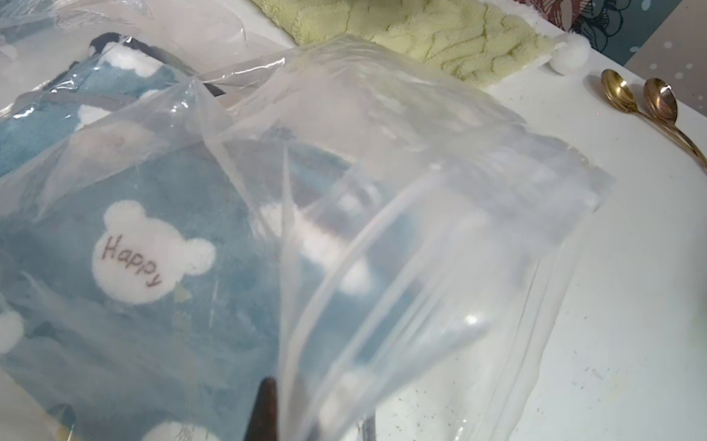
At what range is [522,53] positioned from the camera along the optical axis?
546mm

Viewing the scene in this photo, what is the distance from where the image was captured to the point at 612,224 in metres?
0.45

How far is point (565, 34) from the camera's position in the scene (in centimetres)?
56.2

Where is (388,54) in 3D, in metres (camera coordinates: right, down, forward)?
(0.038, -0.184, 0.473)

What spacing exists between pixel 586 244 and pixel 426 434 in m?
0.23

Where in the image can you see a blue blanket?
(102, 209)

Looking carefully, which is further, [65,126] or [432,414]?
[432,414]

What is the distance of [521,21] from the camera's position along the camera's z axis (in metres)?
0.57

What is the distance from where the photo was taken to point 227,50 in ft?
1.49

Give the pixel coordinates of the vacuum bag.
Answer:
(421,184)

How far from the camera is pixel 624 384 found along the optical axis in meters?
0.38

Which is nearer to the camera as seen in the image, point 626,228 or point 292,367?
point 292,367

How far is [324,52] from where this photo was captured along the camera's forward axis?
1.458 ft

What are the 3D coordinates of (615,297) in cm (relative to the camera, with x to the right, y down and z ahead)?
(21.9, 5.7, 41.1)

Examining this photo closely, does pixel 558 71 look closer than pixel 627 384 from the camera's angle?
No

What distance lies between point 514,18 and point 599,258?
0.32 meters

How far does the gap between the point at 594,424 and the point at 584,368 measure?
0.120 ft

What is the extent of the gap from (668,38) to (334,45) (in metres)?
0.45

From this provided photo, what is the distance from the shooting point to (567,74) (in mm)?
545
